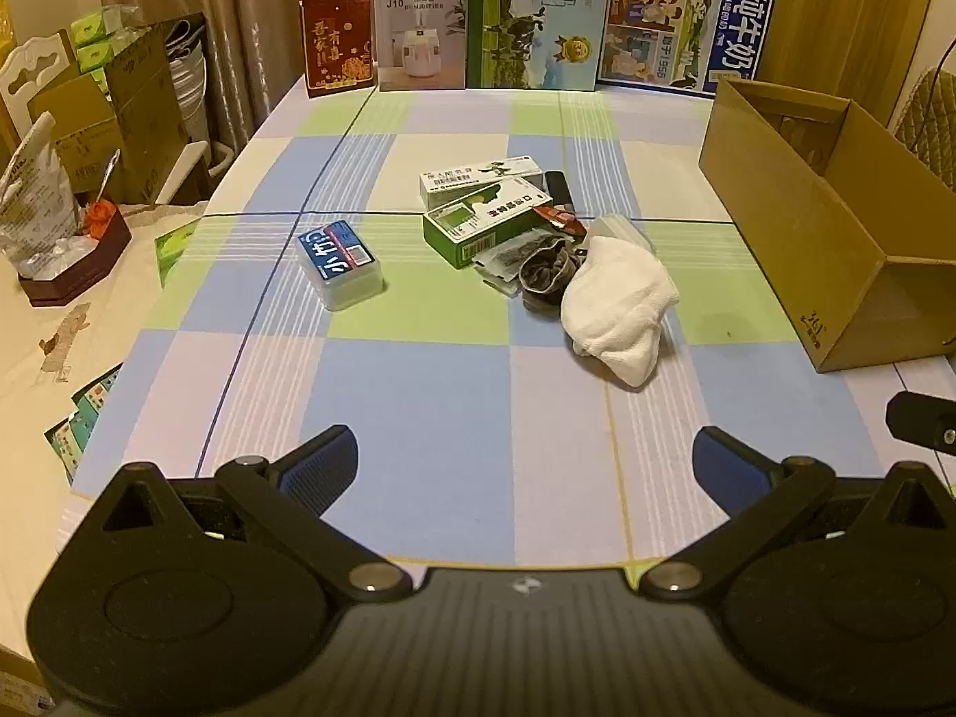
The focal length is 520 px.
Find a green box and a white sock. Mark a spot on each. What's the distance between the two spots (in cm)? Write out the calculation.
Green box: at (482, 227), depth ~ 45.6 cm
White sock: at (619, 309), depth ~ 36.0 cm
Gap in the image plane ~ 12.8 cm
Depth gap = 45.6 - 36.0 = 9.6 cm
Total distance = sqrt(gap in the image plane**2 + depth gap**2) = sqrt(12.8**2 + 9.6**2) = 16.0 cm
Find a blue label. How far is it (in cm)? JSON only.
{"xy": [340, 266], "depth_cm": 40.7}
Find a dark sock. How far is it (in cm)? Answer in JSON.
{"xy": [543, 276], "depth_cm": 41.3}
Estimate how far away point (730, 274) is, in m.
0.480
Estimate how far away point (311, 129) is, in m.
0.632
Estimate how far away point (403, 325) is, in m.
0.408
